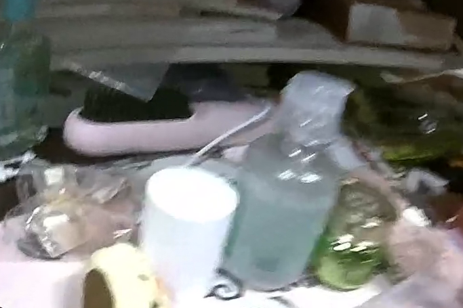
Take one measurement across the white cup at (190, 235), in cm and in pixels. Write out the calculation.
Physical size ≈ 4.0 cm
Edges: (139, 220), (225, 245)
Apparent size = √((225 - 139)² + (245 - 220)²) = 90 px
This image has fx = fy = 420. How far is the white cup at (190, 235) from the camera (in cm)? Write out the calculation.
Depth = focal length × physical size / apparent size = 420 × 4.0 / 90 = 18.7 cm
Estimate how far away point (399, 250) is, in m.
0.212
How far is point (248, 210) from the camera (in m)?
0.186
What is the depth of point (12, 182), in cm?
24.1
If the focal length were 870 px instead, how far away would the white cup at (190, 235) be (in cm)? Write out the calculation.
Depth = focal length × physical size / apparent size = 870 × 4.0 / 90 = 38.7 cm
